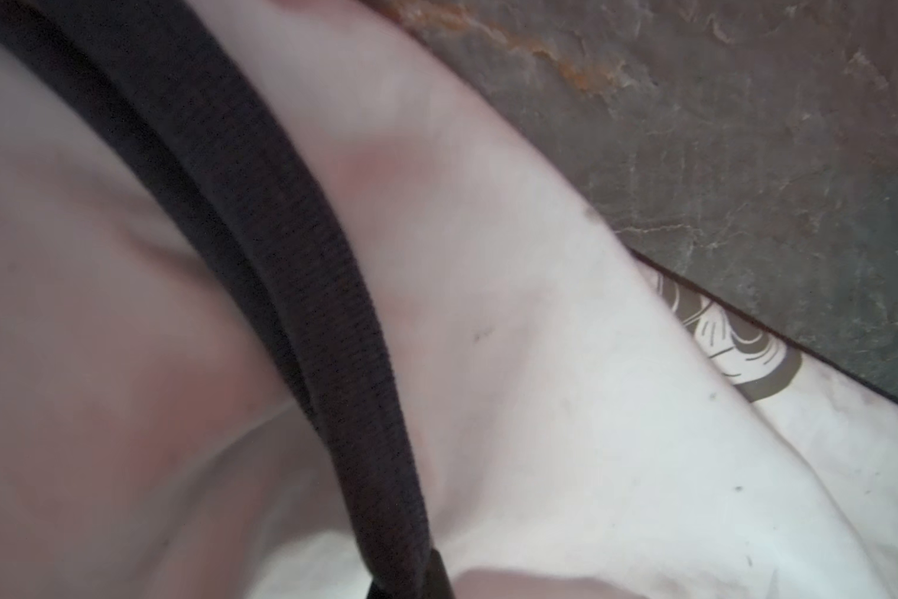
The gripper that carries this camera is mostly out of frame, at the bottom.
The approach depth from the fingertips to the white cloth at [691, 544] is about 3.2 cm.
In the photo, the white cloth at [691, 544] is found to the right of the gripper.
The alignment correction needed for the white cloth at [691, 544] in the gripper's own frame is 9.8 cm to the right and 3.1 cm down.
